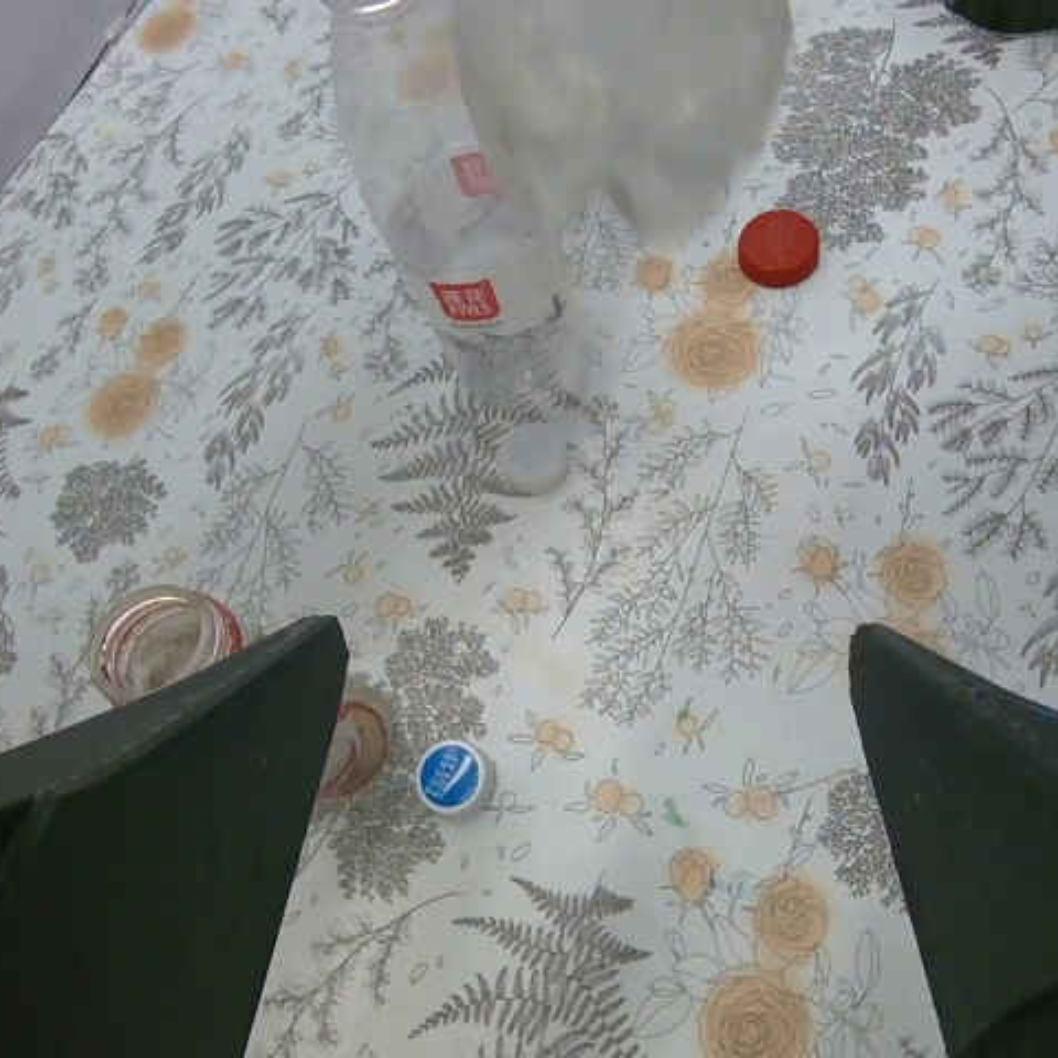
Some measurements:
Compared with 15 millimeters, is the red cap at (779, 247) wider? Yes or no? Yes
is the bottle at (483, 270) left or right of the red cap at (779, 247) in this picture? Left
